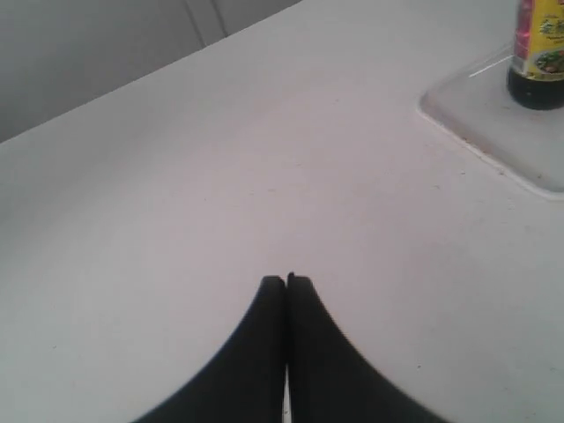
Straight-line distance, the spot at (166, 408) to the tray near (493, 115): 46 cm.
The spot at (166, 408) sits 6 cm from the camera.
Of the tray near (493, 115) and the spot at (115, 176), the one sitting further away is the spot at (115, 176).
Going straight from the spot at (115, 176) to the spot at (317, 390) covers 49 cm.
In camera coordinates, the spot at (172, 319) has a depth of 37 cm.
